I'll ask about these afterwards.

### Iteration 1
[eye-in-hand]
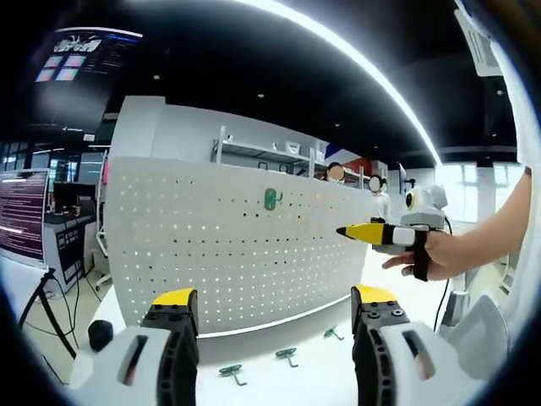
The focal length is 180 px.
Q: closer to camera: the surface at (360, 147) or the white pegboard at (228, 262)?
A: Looks like the white pegboard at (228, 262).
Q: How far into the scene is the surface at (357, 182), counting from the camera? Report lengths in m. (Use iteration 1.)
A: Around 3.73 meters.

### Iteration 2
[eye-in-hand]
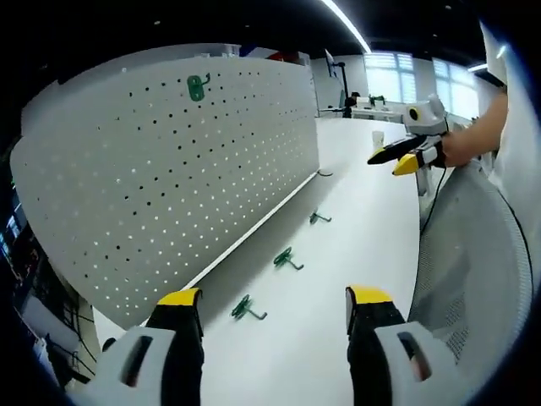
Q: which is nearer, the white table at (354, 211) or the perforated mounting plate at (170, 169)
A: The perforated mounting plate is in front.
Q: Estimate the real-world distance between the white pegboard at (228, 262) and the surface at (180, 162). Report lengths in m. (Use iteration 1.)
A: 0.20 meters or so.
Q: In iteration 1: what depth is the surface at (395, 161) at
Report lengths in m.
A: Roughly 4.43 meters from the viewpoint.
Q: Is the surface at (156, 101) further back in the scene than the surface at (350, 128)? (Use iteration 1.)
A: No
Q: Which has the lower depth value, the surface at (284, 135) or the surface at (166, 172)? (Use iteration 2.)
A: the surface at (166, 172)
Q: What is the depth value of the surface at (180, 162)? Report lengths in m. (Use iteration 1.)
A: 0.27 meters from the camera.
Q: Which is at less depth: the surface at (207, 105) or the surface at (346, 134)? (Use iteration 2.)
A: The surface at (207, 105) sits closer.
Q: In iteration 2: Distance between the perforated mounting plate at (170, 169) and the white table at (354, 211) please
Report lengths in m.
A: ~0.39 meters
